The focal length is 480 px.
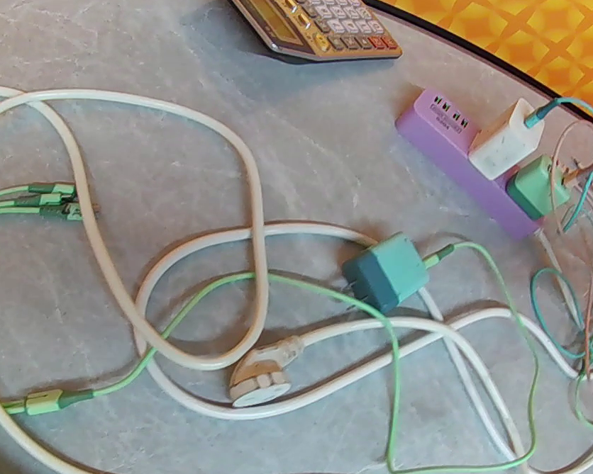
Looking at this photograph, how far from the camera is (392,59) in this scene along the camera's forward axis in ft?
1.48

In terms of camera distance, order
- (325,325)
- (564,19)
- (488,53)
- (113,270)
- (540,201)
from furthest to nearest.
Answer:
(488,53) → (564,19) → (540,201) → (325,325) → (113,270)

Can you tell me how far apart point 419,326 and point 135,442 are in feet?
0.66

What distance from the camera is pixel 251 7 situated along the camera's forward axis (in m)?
0.35

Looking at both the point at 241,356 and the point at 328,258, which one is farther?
the point at 328,258

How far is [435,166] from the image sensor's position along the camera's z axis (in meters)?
0.41

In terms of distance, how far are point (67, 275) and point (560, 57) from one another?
0.62 meters

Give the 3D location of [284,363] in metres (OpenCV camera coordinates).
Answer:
(-0.007, 0.074, 0.276)

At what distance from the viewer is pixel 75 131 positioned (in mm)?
300

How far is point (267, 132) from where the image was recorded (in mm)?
355

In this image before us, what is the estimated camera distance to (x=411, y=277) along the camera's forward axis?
1.031 ft

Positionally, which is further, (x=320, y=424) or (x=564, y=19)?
(x=564, y=19)

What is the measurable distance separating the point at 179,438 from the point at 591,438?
383 mm

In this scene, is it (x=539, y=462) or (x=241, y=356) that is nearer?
(x=241, y=356)

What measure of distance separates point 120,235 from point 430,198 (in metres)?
0.25

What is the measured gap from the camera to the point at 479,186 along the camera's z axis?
1.306 ft

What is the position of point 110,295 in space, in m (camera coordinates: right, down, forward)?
(-0.111, 0.033, 0.268)

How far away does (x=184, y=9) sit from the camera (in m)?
0.38

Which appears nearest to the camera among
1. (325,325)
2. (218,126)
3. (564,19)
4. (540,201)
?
(325,325)

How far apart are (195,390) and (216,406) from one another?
0.02 meters

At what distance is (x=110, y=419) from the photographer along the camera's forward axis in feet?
0.79

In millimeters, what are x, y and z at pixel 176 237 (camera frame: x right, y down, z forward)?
(-76, -1, 297)

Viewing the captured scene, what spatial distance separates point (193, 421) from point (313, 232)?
0.15m
